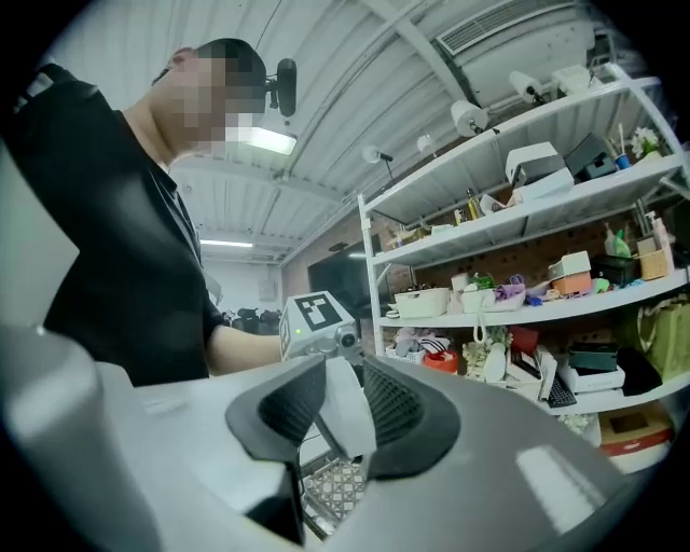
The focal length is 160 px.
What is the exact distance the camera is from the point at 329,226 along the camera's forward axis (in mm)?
2746

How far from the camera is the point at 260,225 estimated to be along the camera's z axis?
2.993 metres

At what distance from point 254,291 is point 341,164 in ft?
13.482

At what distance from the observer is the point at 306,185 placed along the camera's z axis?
2.047m

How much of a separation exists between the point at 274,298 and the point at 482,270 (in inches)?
193.31

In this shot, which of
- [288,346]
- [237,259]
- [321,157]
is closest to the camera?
[288,346]

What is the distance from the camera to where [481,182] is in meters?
0.830

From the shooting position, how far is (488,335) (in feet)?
2.152

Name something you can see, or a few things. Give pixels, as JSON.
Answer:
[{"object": "lid", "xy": [350, 423]}]

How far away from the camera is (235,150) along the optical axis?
4.333 ft

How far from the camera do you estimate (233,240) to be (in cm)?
297.3

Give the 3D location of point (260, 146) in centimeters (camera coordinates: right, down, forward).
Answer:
(-71.7, -108.8, 106.7)

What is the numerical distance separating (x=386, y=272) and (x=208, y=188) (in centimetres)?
259.3

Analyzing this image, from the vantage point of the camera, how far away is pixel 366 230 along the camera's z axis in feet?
3.796

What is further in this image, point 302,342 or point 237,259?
point 237,259

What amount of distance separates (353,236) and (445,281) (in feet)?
4.574

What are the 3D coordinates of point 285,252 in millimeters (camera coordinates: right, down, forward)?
(-1706, -639, 4423)

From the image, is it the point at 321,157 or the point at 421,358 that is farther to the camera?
the point at 321,157
